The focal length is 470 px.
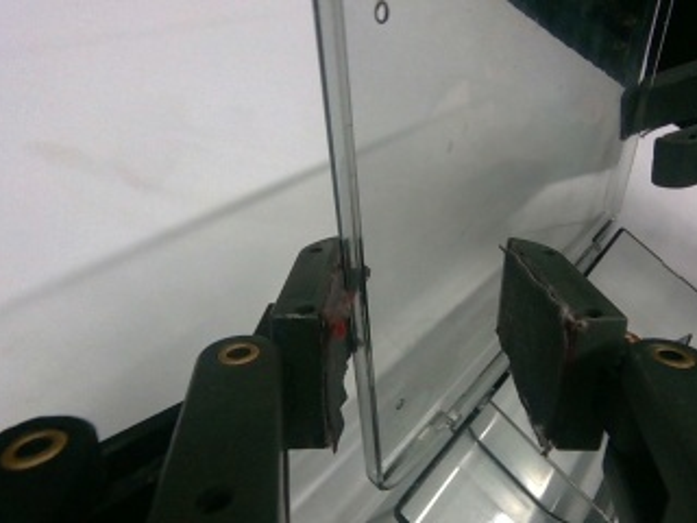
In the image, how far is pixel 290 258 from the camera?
0.703 feet

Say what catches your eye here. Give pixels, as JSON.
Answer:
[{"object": "lid", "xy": [467, 164]}]

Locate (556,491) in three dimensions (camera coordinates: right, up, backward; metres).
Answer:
(0.082, -0.091, -0.179)

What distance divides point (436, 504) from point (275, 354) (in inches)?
4.97

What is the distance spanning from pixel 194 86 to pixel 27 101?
0.253 feet

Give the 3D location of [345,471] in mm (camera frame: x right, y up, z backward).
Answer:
(-1, -74, -166)

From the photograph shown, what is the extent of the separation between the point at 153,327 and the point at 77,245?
47 millimetres

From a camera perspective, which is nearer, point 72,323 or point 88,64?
point 72,323

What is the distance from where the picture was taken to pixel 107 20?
277 mm

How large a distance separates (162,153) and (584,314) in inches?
8.28

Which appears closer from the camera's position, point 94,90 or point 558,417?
point 558,417

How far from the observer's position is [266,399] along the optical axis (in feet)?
0.204

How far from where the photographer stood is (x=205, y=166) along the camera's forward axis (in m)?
0.233

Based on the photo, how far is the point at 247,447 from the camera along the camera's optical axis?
2.15 inches

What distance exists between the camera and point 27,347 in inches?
6.47

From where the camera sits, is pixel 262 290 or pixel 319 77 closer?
pixel 262 290

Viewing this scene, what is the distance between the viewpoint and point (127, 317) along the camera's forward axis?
179mm

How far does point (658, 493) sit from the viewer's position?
0.060 m
